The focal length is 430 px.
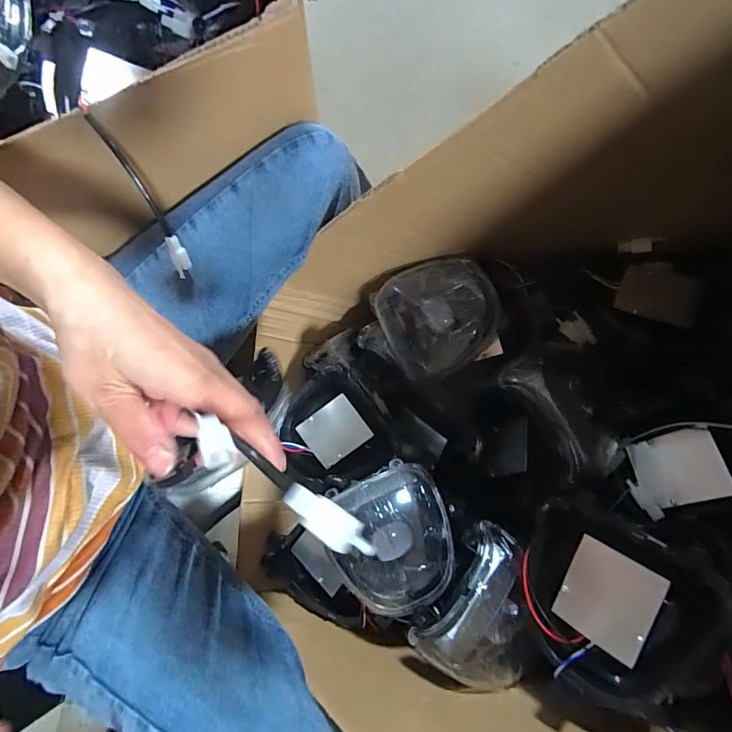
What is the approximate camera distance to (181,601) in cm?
37.4

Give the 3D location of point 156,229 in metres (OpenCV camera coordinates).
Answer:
(-0.205, -0.133, 0.416)

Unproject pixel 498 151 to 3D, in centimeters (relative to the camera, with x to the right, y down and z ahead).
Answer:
(9.7, -15.7, 31.2)

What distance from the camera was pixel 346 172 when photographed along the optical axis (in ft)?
1.408

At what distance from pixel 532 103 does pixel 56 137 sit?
34.7 cm

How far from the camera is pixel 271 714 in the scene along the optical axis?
32.7 centimetres

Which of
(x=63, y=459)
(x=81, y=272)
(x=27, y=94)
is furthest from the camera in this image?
(x=27, y=94)

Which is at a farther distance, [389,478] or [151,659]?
[389,478]

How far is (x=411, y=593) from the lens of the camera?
40.6 centimetres

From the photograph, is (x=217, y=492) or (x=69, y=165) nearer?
(x=69, y=165)

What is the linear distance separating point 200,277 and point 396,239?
0.198m

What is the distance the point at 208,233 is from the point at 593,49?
321 mm

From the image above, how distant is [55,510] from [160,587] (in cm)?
12.1

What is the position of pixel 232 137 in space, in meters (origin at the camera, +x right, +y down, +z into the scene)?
(-0.144, -0.246, 0.459)

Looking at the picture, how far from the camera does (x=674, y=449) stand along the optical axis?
1.309ft

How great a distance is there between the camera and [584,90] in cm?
25.9

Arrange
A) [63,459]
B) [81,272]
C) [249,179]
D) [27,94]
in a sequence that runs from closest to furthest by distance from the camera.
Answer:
[81,272] → [63,459] → [249,179] → [27,94]

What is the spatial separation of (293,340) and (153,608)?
327 mm

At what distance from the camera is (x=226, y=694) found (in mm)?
332

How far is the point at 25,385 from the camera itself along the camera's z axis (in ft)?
1.017

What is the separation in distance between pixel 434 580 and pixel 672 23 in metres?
0.435

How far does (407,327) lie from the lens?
50.1 centimetres
